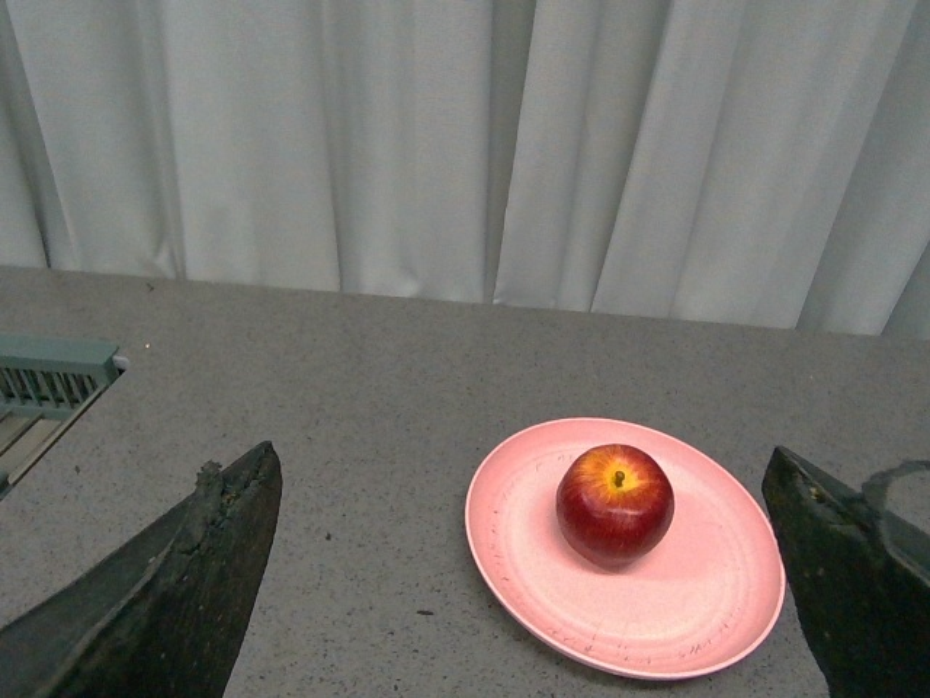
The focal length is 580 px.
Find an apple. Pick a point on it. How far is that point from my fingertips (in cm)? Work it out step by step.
Where the fingertips would meet: pixel (523, 463), depth ≈ 10.2 cm
Apple: pixel (615, 498), depth ≈ 38.3 cm
Forward = object depth − fingertip depth = 38.3 − 10.2 = 28.1 cm
Right of the fingertips ≈ 8.9 cm
Down from the fingertips ≈ 7.4 cm
Total distance = √(forward² + right² + down²) = √(28.1² + 8.9² + 7.4²) = 30.4 cm
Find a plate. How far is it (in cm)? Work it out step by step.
Pixel: (695, 604)
Edges: (475, 473), (773, 622)
Span in the image = √((773 − 475)² + (622 − 473)²) = 333 px
True span ≈ 22.1 cm
Depth = focal length × true span / span in the image = 580 × 22.1 / 333 = 38.5 cm
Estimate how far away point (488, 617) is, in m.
0.379
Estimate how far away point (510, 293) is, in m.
0.739
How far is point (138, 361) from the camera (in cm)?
60.6
